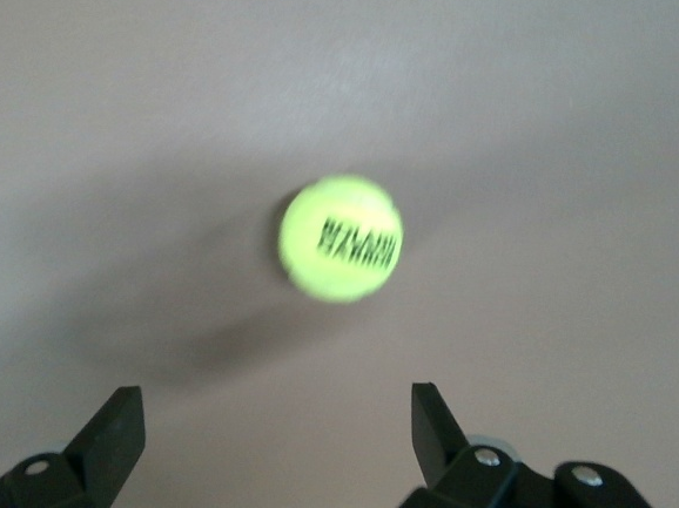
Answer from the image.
<question>depth from camera for the ball @ column 341, row 229
Round it.</question>
<answer>around 0.24 meters</answer>
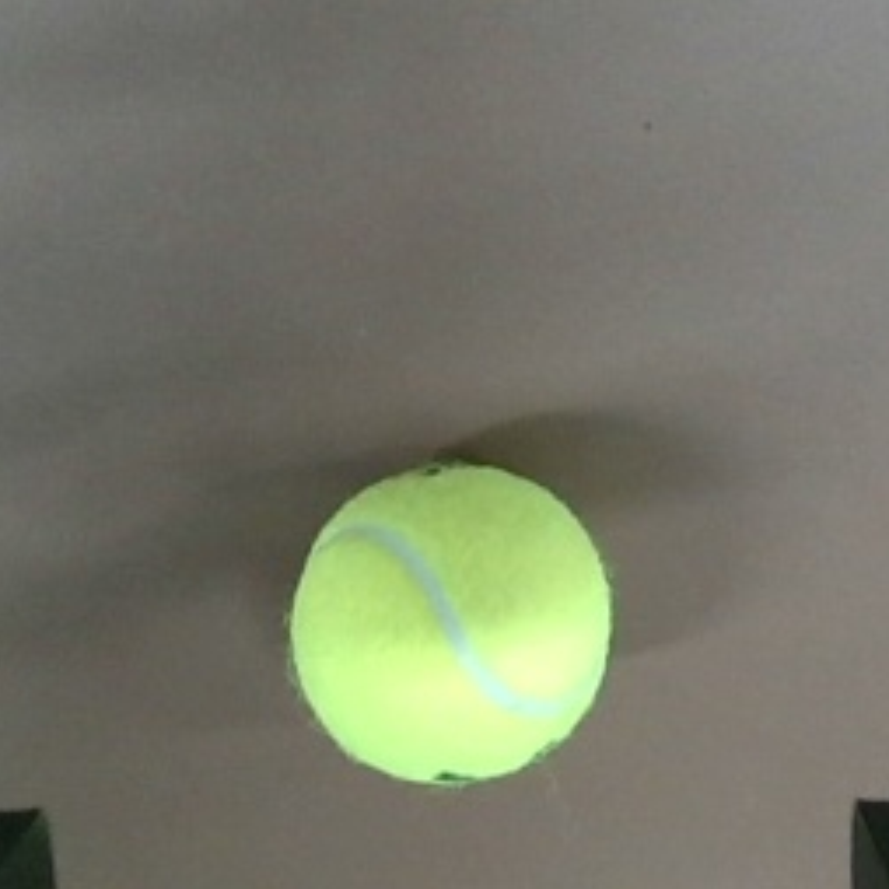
<question>depth from camera for the ball @ column 453, row 596
Round it.</question>
<answer>around 0.27 meters</answer>
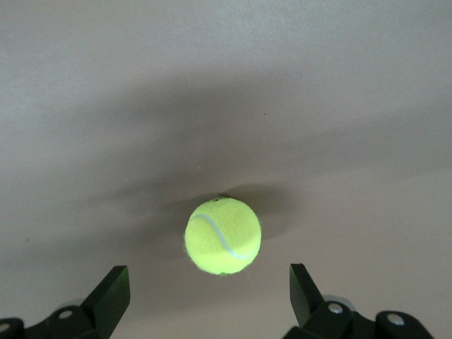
<question>depth from camera for the ball @ column 222, row 236
Round it.</question>
<answer>around 0.22 meters</answer>
